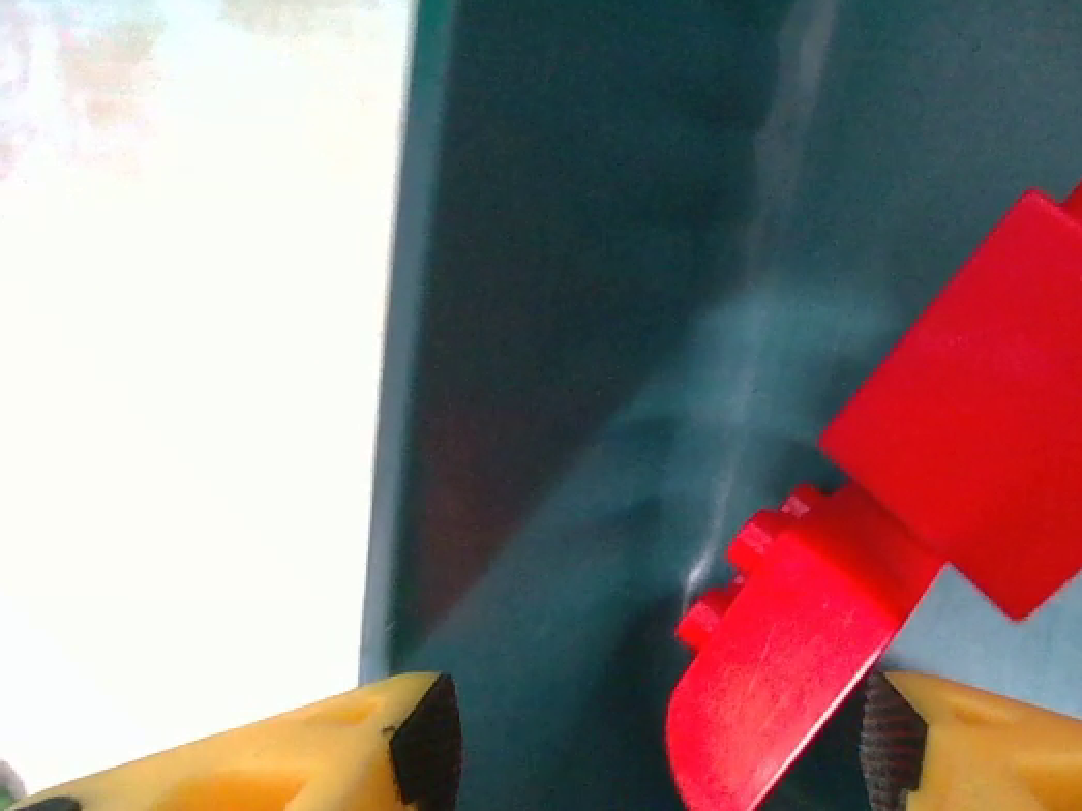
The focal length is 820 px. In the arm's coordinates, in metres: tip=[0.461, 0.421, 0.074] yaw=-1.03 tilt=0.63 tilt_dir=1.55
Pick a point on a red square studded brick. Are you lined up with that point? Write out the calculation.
Red square studded brick: pixel (1041, 418)
Where the gripper would land if it went straight down: (742, 647)
Error right in the image ≈ 0.036 m
Error up in the image ≈ 0.034 m
Image right, in the arm's axes = (cos(yaw), sin(yaw)) = (cos(-1.03), sin(-1.03)) = (0.515, -0.857)
Image up, in the arm's axes = (-sin(yaw), cos(yaw)) = (0.857, 0.515)
Move = error right · image right + error up · image up = 0.036 · (0.515, -0.857) + 0.034 · (0.857, 0.515) = (0.048, -0.013) m
Target = tip + move = (0.461, 0.421) + (0.048, -0.013) = (0.509, 0.408) m
Distance to move = √(0.048² + (-0.013)²) = 0.050 m
Lined up (within 0.02 m)? 0.050 ≥ 0.02, so no
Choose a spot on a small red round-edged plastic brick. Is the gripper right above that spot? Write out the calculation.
Small red round-edged plastic brick: pixel (793, 677)
Where the gripper would land if it went straight down: (742, 647)
Error right in the image ≈ 0.008 m
Error up in the image ≈ -0.002 m
Image right, in the arm's axes = (cos(yaw), sin(yaw)) = (cos(-1.03), sin(-1.03)) = (0.515, -0.857)
Image up, in the arm's axes = (-sin(yaw), cos(yaw)) = (0.857, 0.515)
Move = error right · image right + error up · image up = 0.008 · (0.515, -0.857) + (-0.002) · (0.857, 0.515) = (0.002, -0.008) m
Target = tip + move = (0.461, 0.421) + (0.002, -0.008) = (0.463, 0.413) m
Distance to move = √(0.002² + (-0.008)²) = 0.008 m
Lined up (within 0.02 m)? 0.008 < 0.02, so yes
